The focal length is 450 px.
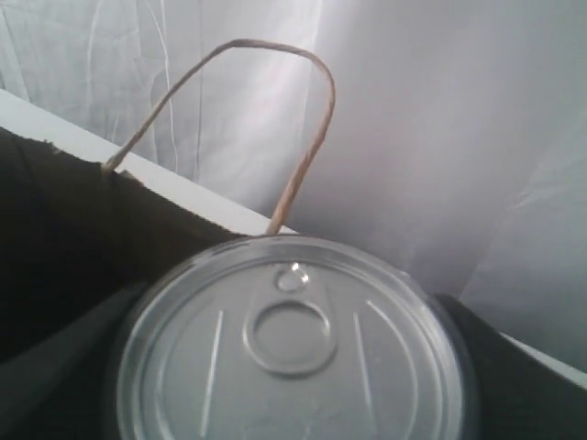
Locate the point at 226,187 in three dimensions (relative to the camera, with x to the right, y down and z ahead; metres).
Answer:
(-0.099, -0.020, 0.668)

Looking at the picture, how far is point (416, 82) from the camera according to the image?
445 millimetres

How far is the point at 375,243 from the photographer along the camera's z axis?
59.1 centimetres

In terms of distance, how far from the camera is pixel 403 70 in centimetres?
44.4

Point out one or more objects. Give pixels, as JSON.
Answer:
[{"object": "dark pull-tab can", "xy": [292, 352]}]

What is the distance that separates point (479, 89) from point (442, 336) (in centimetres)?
38.7

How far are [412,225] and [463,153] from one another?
11.8 centimetres

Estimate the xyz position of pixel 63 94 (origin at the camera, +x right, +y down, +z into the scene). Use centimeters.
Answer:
(-38.4, -17.8, 76.4)

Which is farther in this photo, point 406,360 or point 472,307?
point 472,307

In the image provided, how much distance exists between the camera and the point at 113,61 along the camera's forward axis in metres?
0.66

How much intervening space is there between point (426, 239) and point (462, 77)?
20.5 cm

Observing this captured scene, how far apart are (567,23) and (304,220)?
1.234ft

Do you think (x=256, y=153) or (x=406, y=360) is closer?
(x=406, y=360)

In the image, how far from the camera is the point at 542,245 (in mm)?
478

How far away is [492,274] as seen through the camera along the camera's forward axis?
0.53m

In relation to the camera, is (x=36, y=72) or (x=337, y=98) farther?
(x=36, y=72)

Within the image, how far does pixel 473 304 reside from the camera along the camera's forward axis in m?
0.56

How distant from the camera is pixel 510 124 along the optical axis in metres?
0.43
